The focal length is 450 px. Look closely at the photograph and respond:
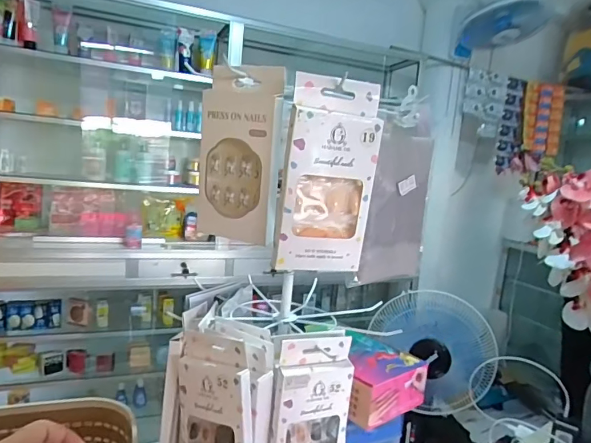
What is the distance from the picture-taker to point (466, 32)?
2.154 metres

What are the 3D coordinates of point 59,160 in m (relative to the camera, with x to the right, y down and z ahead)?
(-0.945, -0.245, 1.811)

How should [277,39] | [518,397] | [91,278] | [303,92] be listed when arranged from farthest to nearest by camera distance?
[518,397], [277,39], [91,278], [303,92]

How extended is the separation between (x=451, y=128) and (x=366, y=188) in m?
2.299

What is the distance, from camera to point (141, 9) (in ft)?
5.918

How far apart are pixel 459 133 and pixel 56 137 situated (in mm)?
1970

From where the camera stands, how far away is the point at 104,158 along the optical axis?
5.940ft

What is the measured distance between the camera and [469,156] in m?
2.576

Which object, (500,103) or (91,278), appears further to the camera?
(500,103)

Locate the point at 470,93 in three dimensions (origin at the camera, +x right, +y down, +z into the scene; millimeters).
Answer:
(923, -677, 2392)

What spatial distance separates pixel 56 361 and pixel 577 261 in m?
1.726

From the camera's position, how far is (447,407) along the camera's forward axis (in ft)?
8.053

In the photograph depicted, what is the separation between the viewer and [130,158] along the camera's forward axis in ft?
5.857

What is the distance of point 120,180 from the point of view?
5.956 feet

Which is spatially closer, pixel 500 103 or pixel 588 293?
pixel 588 293

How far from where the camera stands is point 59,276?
66.06 inches

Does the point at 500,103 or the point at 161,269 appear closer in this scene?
the point at 161,269

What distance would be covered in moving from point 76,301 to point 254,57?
1.467 meters

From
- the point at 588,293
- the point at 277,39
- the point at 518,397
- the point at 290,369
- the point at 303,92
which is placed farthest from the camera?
the point at 518,397

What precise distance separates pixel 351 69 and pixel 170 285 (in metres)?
1.391

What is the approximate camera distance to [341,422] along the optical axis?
16.29 inches

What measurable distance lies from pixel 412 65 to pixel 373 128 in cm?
209.4

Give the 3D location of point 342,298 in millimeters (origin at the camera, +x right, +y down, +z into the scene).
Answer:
(222, 363, 2124)
